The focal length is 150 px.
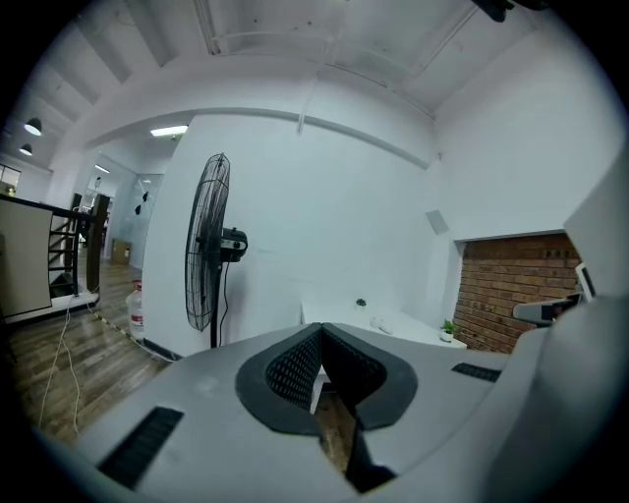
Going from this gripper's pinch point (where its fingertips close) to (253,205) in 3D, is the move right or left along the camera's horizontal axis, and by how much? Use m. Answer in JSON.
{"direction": "left", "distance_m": 0.416}

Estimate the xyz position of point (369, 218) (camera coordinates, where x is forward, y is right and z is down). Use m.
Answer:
(1.012, 0.370, -0.238)

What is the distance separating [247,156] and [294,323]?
1183 millimetres

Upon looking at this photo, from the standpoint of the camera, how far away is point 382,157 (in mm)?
1050

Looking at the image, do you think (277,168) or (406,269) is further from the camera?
(406,269)

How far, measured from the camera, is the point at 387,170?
3.460 feet

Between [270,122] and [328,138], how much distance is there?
0.47 m

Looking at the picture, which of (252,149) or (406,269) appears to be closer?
(252,149)

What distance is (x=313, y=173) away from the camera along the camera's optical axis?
0.95 meters

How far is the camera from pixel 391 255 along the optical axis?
103.7cm

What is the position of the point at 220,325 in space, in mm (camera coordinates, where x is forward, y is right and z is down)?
(816, -635, 487)

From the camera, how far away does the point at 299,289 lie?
3.005ft

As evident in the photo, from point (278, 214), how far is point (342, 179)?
51.5 centimetres

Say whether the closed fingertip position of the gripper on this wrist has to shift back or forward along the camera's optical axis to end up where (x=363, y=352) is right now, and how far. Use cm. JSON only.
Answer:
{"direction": "back", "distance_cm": 4.4}

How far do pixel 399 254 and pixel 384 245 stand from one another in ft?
0.51

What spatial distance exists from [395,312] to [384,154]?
1.28m

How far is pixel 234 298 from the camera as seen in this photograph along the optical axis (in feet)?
2.76

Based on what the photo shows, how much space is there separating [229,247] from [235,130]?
3.182ft

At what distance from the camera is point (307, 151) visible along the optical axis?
945 millimetres

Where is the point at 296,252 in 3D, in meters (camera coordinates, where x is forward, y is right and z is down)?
(0.919, -0.130, 0.007)

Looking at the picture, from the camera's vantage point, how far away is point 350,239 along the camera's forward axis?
0.98m

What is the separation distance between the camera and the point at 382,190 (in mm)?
1040

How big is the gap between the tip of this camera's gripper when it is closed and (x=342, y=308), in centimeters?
87.7

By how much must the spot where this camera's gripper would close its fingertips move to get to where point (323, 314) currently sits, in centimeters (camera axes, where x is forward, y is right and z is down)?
(65.4, 2.8, 28.8)

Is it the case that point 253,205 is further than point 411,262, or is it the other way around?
point 411,262
